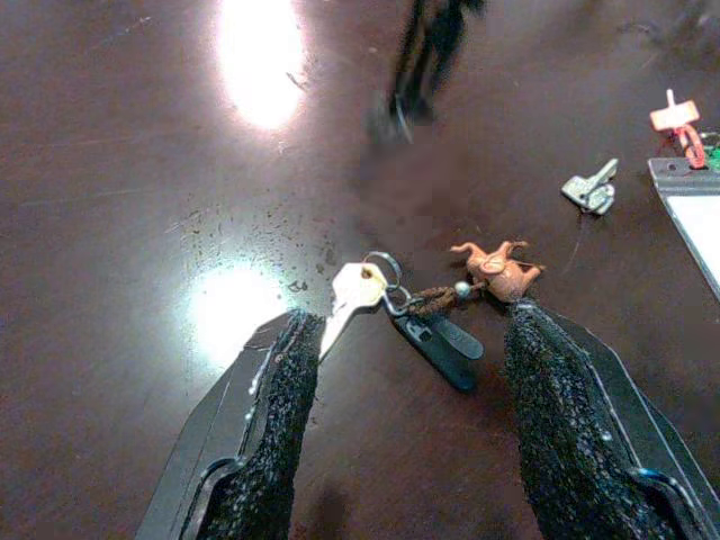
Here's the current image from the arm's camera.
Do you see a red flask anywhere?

No.

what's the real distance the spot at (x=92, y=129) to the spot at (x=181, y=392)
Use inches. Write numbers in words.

Six inches.

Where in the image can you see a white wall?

Not in this picture.

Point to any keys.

(x=388, y=299)

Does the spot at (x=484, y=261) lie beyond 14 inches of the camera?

No.

